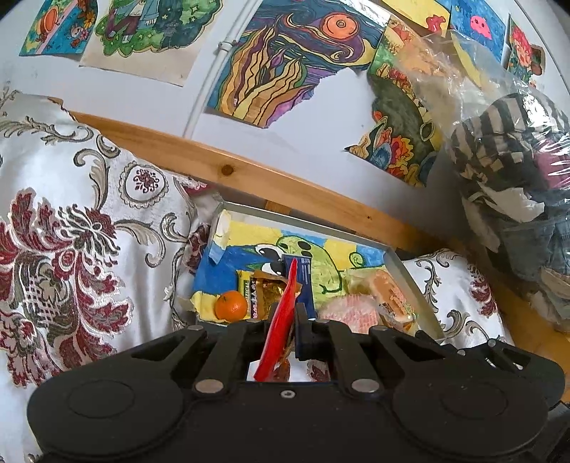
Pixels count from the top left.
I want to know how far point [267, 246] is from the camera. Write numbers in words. forty-three centimetres
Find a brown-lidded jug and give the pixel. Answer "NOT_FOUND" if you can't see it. NOT_FOUND
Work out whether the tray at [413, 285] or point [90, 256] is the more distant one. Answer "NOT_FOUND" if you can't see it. the tray at [413, 285]
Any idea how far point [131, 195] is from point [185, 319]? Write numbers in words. sixteen centimetres
